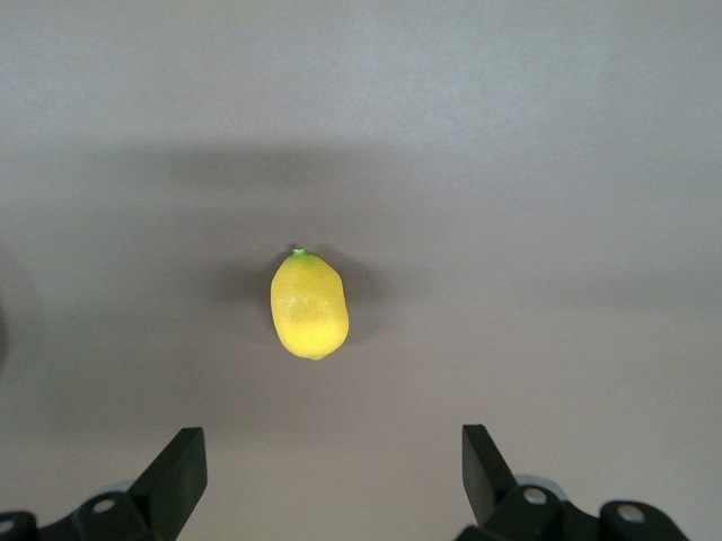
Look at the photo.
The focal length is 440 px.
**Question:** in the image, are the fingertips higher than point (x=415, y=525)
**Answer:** Yes

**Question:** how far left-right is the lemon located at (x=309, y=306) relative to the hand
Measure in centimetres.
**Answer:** Left by 2.9 cm

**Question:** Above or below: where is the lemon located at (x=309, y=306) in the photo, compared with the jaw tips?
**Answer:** Above

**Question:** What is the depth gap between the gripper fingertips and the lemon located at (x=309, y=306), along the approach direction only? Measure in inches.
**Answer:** About 6.8 in

